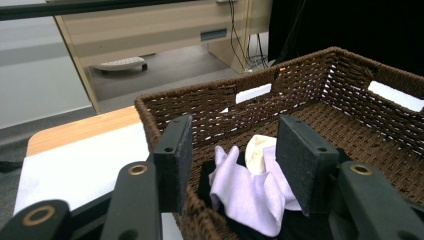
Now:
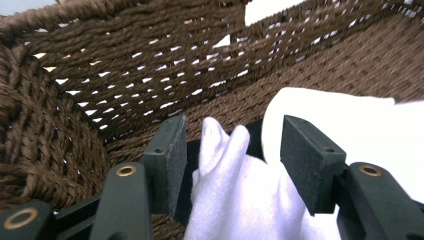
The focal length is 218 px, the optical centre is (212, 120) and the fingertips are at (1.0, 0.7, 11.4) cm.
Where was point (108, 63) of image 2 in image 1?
[172, 116]
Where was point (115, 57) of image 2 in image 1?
[175, 113]
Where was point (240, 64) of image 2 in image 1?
[232, 123]
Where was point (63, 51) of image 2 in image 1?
[157, 109]
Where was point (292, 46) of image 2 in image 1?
[261, 116]
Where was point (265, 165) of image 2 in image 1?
[247, 170]
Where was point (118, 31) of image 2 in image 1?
[180, 102]
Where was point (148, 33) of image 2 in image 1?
[192, 104]
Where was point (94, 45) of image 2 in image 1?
[169, 107]
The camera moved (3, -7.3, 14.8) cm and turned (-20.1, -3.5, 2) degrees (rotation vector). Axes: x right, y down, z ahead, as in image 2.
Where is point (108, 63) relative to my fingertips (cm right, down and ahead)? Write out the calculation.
Match in image 1: (172, 116)
Lens distortion: small
With the camera's turn undone = (172, 116) rotated by (20.1, 3.5, -2) degrees = (182, 37)
Parallax in x = 182 - 108 = 74 px
Pixels from centre = 182 - 212 = -30 px
Depth = (focal length × move right - pixels from centre × move ahead) / parallax = (218 × 3 - (-30) × 14.8) / 74 = (654 - (-444)) / 74 = 1098 / 74 = 14.8 cm
Right of the camera = (x - centre x) × depth / focal length = (108 - 212) × 14.8 / 218 = -7.1 cm
Down from the camera = (y - centre y) × depth / focal length = (63 - 120) × 14.8 / 218 = -3.9 cm
From the fingertips = (right, down, depth) - fingertips = (-7.1, -3.9, 14.8) - (1.0, 0.7, 11.4) = (-8.1, -4.6, 3.4) cm
Between the fingers? no
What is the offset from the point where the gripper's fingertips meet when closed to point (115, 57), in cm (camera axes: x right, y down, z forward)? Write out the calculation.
Match in image 1: (175, 113)
Lens distortion: small
With the camera's turn undone = (175, 113) rotated by (20.1, 3.5, -2) degrees = (185, 34)
Parallax in x = 185 - 115 = 70 px
Pixels from centre = 185 - 212 = -27 px
Depth = (focal length × move right - pixels from centre × move ahead) / parallax = (218 × 3 - (-27) × 14.8) / 70 = (654 - (-399.6)) / 70 = 1053.6 / 70 = 15.1 cm
Right of the camera = (x - centre x) × depth / focal length = (115 - 212) × 15.1 / 218 = -6.7 cm
Down from the camera = (y - centre y) × depth / focal length = (57 - 120) × 15.1 / 218 = -4.4 cm
From the fingertips = (right, down, depth) - fingertips = (-6.7, -4.4, 15.1) - (1.0, 0.7, 11.4) = (-7.7, -5.1, 3.7) cm
Between the fingers? no
